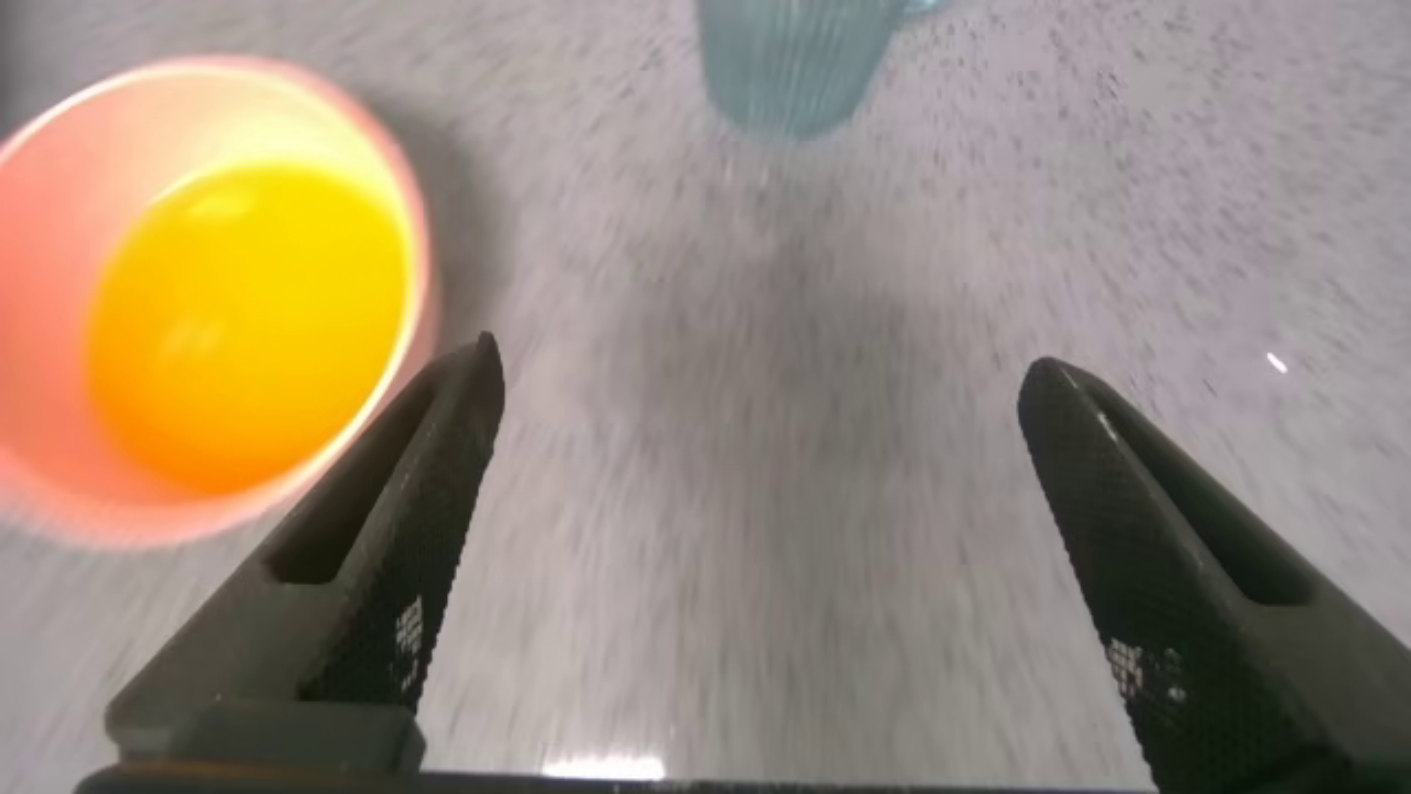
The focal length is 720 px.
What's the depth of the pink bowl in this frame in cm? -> 23.6
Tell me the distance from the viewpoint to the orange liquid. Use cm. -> 26.2
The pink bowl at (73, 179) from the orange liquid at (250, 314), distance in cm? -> 6.5
